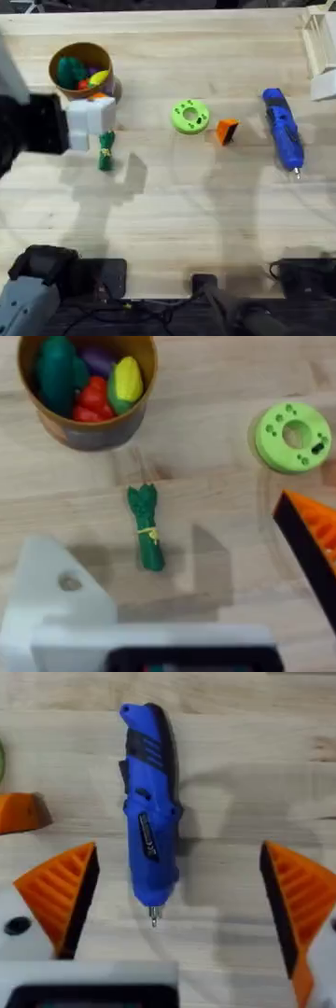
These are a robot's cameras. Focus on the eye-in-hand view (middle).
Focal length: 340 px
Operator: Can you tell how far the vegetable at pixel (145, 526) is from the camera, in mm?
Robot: 404 mm
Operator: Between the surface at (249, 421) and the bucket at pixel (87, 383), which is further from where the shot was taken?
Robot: the surface at (249, 421)
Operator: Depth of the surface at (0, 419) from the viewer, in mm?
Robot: 433 mm
